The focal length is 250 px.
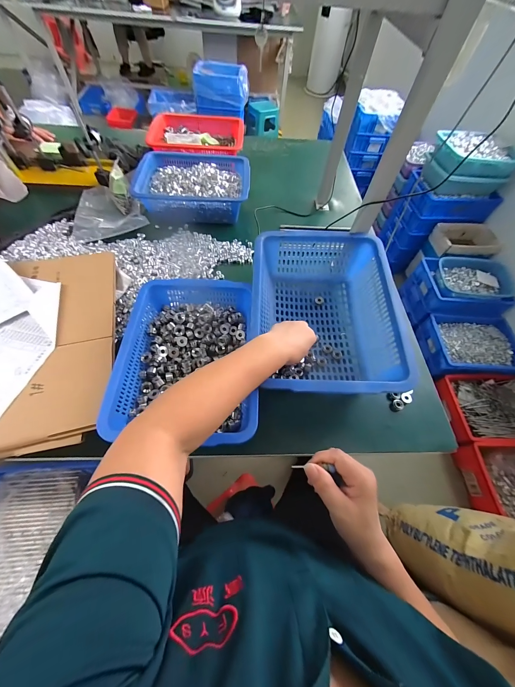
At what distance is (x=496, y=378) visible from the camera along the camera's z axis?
4.046ft

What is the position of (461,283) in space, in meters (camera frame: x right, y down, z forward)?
(1.160, -0.340, 1.432)

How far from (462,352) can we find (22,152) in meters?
1.936

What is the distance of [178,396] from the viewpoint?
0.282 m

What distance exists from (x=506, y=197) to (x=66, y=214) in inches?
91.17

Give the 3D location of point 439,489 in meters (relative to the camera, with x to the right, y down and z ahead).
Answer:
(0.858, 0.685, 1.185)

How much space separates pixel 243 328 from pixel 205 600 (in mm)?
384

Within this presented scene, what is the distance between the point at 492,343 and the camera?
1.327 metres

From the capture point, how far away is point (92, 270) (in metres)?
0.567

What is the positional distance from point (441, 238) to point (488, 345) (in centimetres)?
67.3

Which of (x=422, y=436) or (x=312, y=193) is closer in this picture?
(x=422, y=436)

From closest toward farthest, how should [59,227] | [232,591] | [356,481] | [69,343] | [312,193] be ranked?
1. [232,591]
2. [356,481]
3. [69,343]
4. [59,227]
5. [312,193]

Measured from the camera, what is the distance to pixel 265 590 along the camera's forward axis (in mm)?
211

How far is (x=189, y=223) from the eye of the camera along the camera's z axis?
29.44 inches

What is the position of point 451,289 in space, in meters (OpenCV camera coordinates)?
(1.071, -0.300, 1.386)

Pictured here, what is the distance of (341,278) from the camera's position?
2.031ft

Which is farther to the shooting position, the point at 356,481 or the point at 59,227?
the point at 59,227

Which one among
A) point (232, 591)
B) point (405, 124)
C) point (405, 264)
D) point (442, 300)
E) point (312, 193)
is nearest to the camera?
point (232, 591)

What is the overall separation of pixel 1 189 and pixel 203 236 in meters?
0.601

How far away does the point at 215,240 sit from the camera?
2.315ft

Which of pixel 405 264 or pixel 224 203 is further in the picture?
pixel 405 264

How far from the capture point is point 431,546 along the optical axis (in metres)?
0.808

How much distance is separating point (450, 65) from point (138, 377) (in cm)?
64.6
